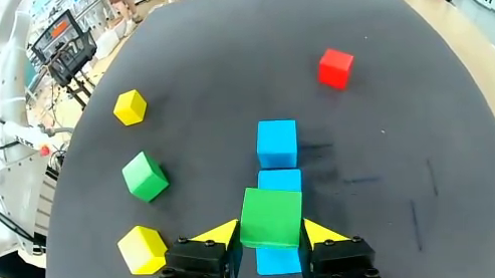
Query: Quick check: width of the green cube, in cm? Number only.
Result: 3.0
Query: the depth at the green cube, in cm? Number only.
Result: 9.9
